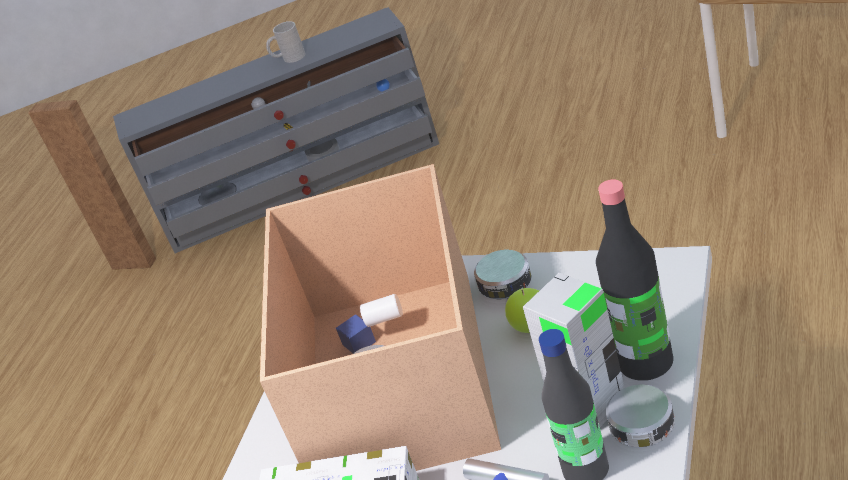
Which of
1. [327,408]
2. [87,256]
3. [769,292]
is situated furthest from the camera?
[87,256]

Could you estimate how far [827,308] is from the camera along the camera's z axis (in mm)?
2768

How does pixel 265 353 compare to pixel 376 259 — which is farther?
pixel 376 259

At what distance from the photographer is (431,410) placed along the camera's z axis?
1.529 m

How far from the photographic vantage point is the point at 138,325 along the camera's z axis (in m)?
3.414

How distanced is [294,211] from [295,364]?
243 millimetres

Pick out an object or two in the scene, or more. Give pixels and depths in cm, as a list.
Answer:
- can (502, 274): 181.4 cm
- box (581, 334): 147.5 cm

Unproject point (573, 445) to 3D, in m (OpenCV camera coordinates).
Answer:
(0.182, 0.251, 1.452)

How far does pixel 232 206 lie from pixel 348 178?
388mm

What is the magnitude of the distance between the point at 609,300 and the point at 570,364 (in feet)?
0.567

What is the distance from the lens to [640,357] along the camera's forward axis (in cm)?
158.8

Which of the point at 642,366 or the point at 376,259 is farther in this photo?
the point at 376,259

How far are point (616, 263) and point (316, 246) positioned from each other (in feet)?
1.699

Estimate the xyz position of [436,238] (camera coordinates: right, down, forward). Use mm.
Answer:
(19, -2, 1833)

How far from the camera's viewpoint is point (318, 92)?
3415mm

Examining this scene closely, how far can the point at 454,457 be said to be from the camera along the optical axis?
62.31 inches

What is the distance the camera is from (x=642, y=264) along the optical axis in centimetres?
150.4

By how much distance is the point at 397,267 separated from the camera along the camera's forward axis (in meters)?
1.859
